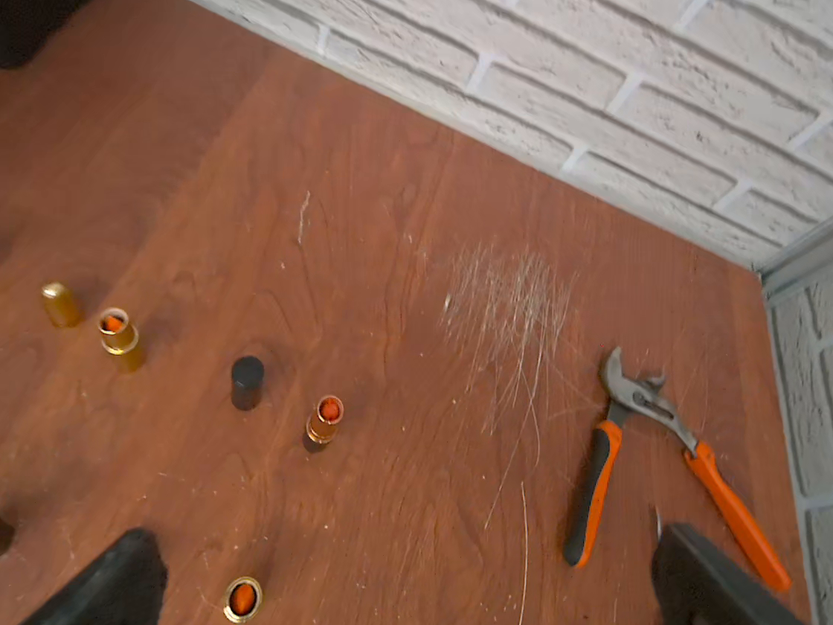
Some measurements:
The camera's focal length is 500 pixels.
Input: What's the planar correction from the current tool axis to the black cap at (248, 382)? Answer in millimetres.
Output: Move 104 millimetres left and 107 millimetres down.
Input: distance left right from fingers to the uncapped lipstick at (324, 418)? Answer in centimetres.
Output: My estimate is 5.5 centimetres left.
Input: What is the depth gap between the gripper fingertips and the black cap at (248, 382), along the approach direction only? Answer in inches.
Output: 7.3 inches.
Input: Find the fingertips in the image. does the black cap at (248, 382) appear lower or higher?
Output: In the image, the black cap at (248, 382) appears higher than the fingertips.
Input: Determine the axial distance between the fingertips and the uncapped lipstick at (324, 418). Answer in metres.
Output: Approx. 0.171 metres.
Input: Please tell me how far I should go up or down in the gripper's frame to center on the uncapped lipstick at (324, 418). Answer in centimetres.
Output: It's 12.1 centimetres down.
